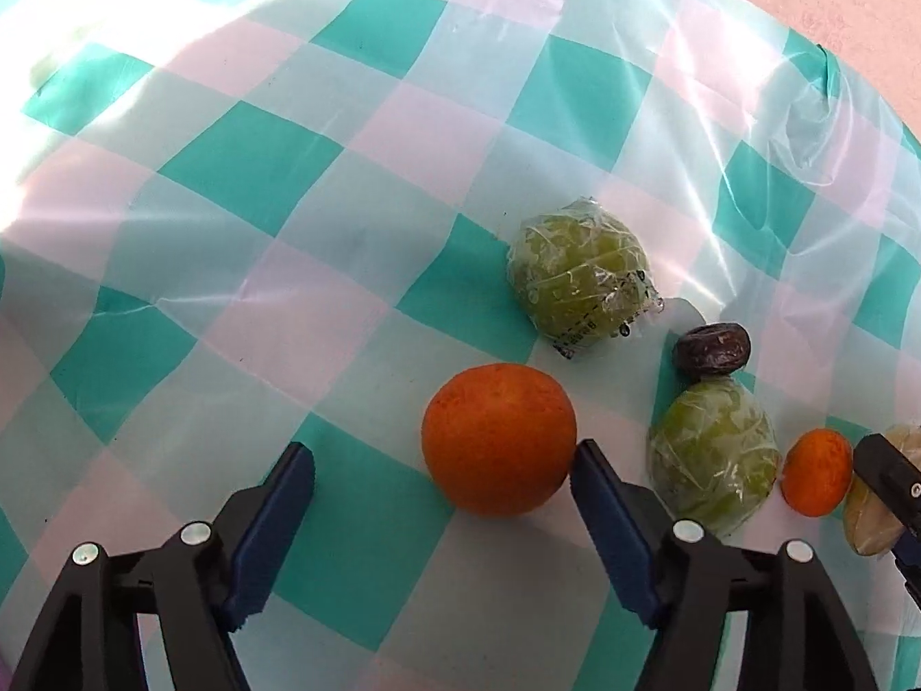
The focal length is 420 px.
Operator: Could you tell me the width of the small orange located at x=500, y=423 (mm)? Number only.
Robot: 42
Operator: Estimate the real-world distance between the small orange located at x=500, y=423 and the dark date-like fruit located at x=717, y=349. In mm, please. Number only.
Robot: 104
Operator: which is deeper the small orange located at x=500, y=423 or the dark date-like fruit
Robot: dark date-like fruit
